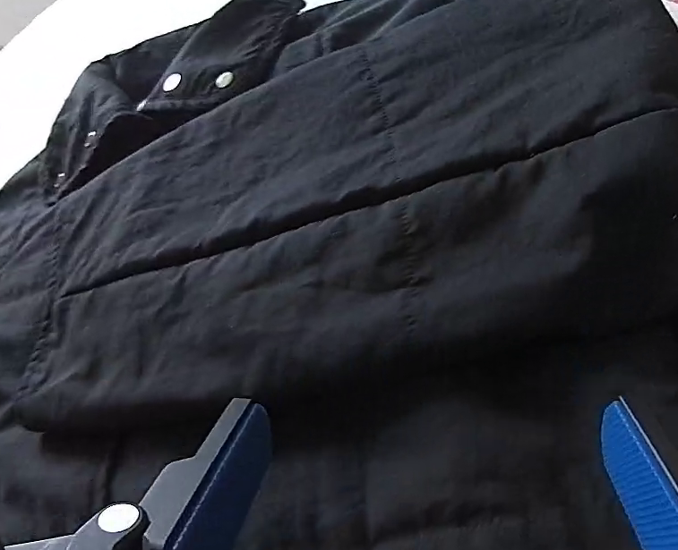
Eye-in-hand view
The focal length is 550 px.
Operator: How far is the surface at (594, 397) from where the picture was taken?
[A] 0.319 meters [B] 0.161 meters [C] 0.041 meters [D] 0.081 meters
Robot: B
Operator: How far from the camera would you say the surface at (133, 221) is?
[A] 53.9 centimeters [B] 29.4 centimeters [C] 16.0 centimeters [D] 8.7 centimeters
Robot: B
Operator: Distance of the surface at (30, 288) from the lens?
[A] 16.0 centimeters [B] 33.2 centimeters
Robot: B
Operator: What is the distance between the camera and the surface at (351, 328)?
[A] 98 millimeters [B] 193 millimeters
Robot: B
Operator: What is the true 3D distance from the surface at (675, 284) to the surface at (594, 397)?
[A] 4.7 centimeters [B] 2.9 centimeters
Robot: A
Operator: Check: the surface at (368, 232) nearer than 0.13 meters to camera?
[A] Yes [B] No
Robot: B
